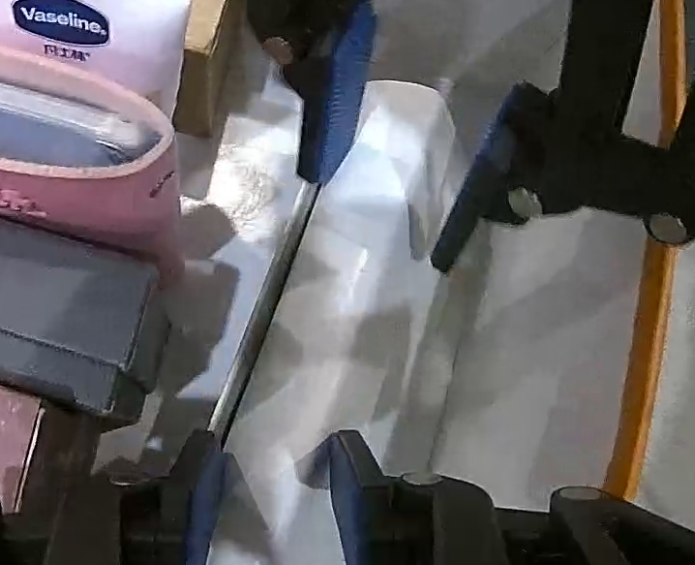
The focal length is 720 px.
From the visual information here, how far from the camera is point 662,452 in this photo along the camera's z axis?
0.776ft

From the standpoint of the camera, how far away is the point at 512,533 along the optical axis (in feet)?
0.310

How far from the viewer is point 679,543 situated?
0.267 feet

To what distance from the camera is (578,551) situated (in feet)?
0.276

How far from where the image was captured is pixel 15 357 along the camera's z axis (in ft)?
0.450

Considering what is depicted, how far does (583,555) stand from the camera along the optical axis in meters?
0.081

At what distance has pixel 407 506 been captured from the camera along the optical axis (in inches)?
4.21

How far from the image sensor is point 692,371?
0.244 m
